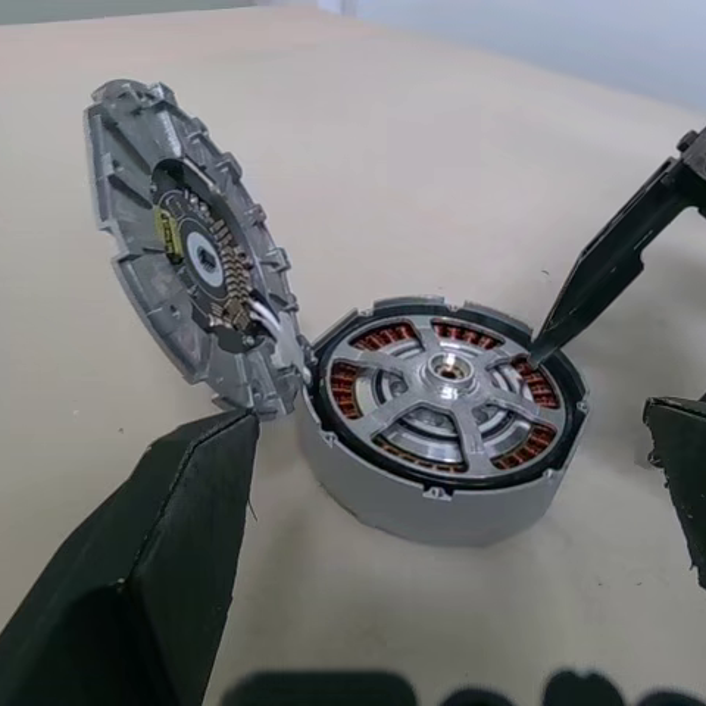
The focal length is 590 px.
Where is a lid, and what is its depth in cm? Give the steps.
Location: (199, 264)
Edge pixels: (105, 84), (281, 414)
Apparent size = √((281 - 105)² + (414 - 84)²) = 374 px
Actual size ≈ 8.4 cm
Depth = focal length × actual size / apparent size = 590 × 8.4 / 374 = 13.3 cm
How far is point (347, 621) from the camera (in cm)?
13.4
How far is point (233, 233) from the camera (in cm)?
15.2
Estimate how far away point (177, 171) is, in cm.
13.1
